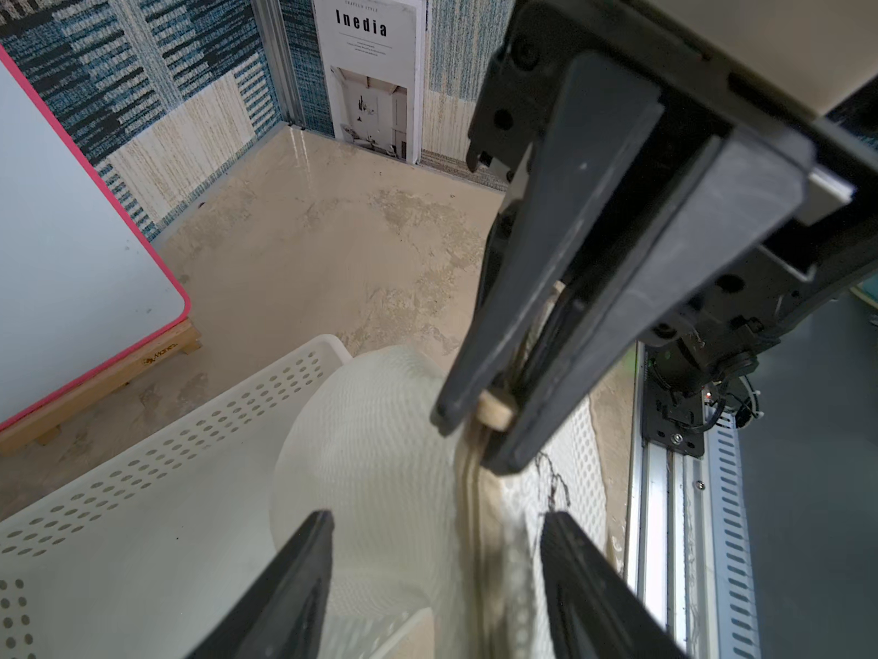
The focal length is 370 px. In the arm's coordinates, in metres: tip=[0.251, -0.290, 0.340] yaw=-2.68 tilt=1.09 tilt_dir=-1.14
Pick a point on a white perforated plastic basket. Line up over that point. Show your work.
White perforated plastic basket: pixel (120, 566)
Going straight down, the gripper lands at: (423, 580)
Gap right in the image ≈ -0.279 m
Gap up in the image ≈ 0.009 m
Image right, in the arm's axes = (cos(yaw), sin(yaw)) = (cos(-2.68), sin(-2.68)) = (-0.895, -0.445)
Image up, in the arm's axes = (-sin(yaw), cos(yaw)) = (0.445, -0.895)
Move = gap right × image right + gap up × image up = -0.279 × (-0.895, -0.445) + 0.009 × (0.445, -0.895) = (0.254, 0.116) m
Goal = tip + move = (0.251, -0.290) + (0.254, 0.116) = (0.505, -0.174) m
Length of the move = √(0.254² + 0.116²) = 0.279 m
Lined up already (within 0.02 m)? 0.279 ≥ 0.02, so no
